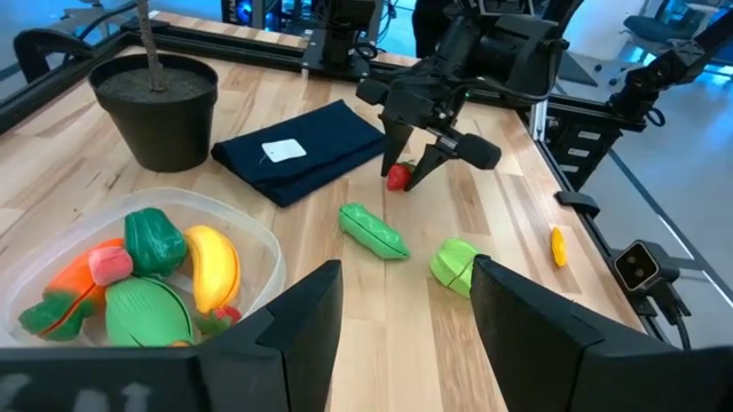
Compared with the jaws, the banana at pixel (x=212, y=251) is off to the left.
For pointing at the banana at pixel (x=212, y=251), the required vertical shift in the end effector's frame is down.
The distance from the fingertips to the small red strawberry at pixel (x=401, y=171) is 0.365 meters.
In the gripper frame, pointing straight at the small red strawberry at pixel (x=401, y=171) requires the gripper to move down.
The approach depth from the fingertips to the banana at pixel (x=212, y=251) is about 0.186 meters.
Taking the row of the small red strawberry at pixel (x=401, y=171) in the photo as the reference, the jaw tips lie below it.
